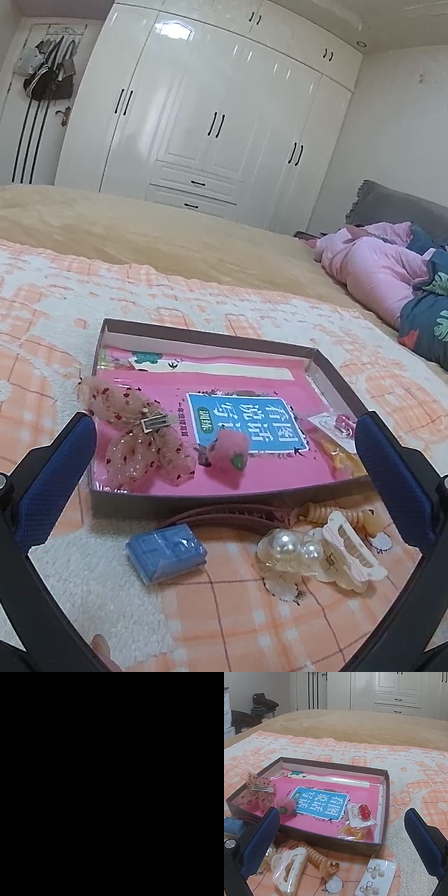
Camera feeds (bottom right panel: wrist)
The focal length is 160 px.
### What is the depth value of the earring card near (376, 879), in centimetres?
18.4 centimetres

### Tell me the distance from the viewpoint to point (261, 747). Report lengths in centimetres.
61.8 centimetres

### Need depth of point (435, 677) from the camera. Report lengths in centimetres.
185.0 centimetres

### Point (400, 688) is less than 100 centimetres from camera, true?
no

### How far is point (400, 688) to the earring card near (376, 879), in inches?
106.8 inches

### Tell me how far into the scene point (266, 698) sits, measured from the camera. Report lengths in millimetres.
2373 millimetres

